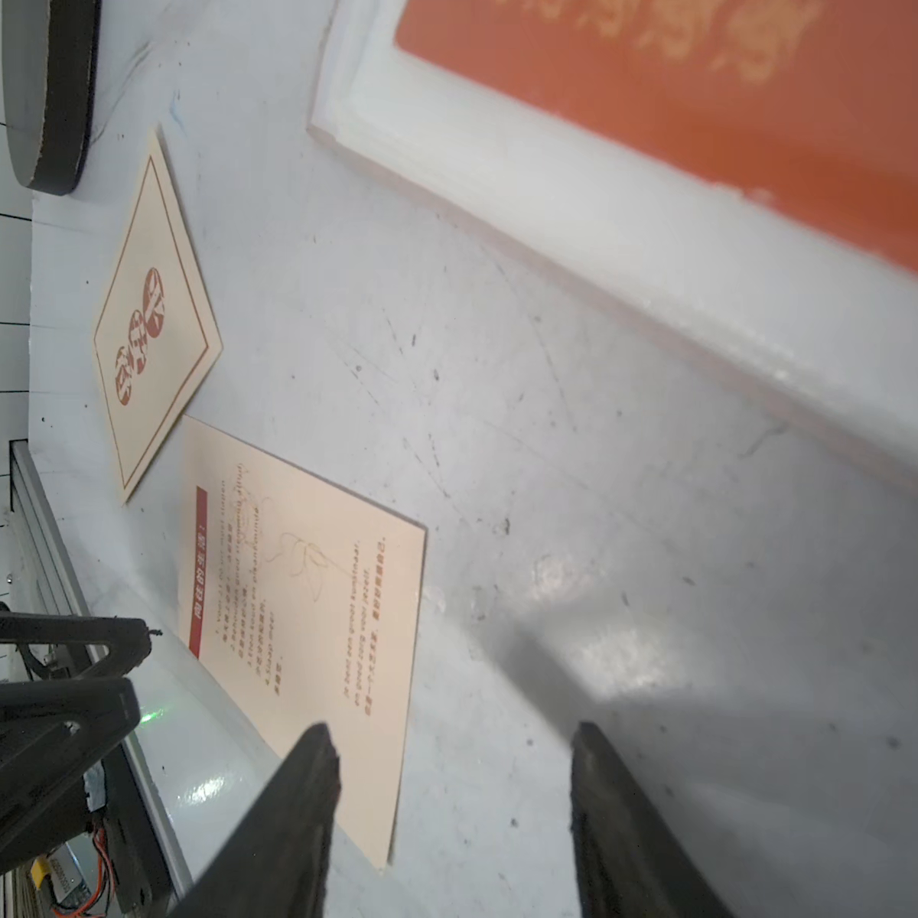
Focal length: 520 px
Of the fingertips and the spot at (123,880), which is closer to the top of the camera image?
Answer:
the fingertips
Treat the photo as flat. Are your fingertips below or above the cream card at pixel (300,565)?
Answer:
below
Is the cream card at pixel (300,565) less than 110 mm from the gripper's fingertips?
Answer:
yes
